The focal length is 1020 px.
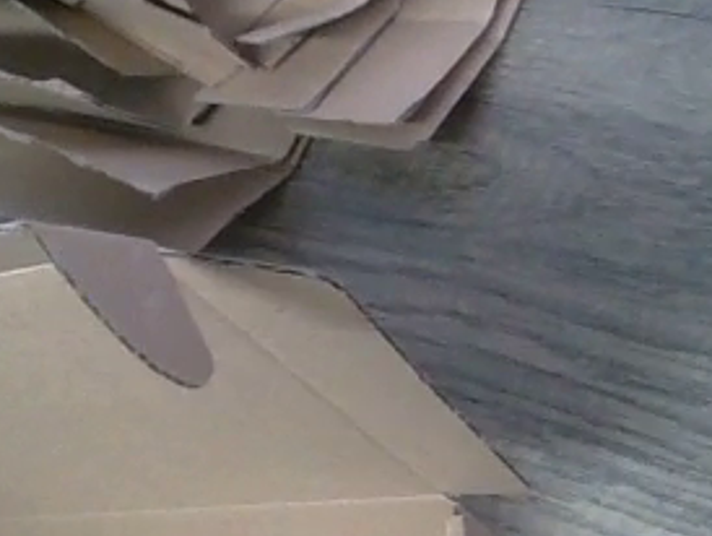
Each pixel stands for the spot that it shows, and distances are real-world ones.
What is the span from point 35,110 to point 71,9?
0.144 feet

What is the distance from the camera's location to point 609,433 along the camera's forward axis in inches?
10.99

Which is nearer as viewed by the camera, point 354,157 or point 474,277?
point 474,277

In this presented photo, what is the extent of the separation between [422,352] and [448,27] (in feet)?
0.38

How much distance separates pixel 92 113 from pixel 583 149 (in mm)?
180

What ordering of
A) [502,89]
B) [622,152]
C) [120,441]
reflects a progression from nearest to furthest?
[120,441], [622,152], [502,89]

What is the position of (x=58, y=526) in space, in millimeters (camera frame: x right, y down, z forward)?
(-92, 80, 311)

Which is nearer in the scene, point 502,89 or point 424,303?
point 424,303

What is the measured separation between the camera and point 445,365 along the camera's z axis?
309 millimetres

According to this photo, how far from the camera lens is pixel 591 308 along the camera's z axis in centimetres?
29.7

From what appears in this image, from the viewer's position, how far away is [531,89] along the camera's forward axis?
339 mm

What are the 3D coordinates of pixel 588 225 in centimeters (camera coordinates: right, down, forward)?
(7.0, -1.3, 30.9)

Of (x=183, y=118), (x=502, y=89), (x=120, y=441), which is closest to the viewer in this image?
(x=120, y=441)

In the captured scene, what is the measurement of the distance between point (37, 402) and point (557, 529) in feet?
0.47

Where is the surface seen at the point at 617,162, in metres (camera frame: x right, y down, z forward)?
(0.080, -0.032, 0.314)

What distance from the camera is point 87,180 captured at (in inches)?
14.62

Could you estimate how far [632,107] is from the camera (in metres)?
0.32

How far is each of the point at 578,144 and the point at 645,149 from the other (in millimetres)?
21

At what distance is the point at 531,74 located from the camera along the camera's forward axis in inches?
13.47

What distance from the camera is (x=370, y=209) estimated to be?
13.65 inches

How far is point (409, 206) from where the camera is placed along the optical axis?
1.118 ft

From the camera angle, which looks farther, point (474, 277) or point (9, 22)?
point (9, 22)

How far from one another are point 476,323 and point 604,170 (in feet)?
0.20
